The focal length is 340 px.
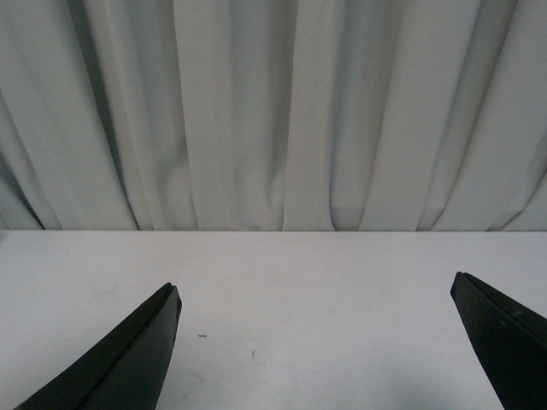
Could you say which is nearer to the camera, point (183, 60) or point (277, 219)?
point (183, 60)

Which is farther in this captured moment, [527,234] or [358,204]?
[527,234]

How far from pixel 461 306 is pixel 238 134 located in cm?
36.3

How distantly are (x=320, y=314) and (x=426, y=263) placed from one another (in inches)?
7.92

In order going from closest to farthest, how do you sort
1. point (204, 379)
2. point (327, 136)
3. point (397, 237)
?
point (204, 379) → point (327, 136) → point (397, 237)

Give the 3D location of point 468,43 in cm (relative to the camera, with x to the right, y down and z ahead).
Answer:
(20.0, -17.0, 34.5)

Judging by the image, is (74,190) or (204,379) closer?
(204,379)

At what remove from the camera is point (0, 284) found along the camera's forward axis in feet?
1.583

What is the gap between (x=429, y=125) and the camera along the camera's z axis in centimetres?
39.9

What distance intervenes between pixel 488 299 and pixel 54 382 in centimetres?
9.8

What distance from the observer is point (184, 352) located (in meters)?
0.382

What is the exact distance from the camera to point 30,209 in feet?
1.712

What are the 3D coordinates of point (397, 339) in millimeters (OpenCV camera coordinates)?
(145, 152, 395)

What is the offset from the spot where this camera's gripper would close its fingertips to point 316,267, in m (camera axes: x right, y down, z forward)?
(0.056, 0.065, 0.409)

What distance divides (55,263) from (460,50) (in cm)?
61.3

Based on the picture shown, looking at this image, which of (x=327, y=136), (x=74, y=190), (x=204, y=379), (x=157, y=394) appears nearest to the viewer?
(x=157, y=394)

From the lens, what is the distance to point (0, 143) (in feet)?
1.447

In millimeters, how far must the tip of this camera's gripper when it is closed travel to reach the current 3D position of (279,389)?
291

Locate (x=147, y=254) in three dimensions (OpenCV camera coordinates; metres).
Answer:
(-0.201, 0.072, 0.541)

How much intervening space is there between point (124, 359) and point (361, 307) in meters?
0.406

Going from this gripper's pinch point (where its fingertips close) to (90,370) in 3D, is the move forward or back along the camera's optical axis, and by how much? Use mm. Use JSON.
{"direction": "back", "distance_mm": 34}

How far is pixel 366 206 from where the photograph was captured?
0.496m

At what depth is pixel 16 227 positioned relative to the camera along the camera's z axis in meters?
0.543

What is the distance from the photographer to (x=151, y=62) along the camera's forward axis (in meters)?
0.383

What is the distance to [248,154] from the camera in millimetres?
444

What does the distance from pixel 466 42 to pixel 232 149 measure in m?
0.280

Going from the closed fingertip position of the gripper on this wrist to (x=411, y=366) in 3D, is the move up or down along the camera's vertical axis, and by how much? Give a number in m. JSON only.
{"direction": "down", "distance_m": 0.148}
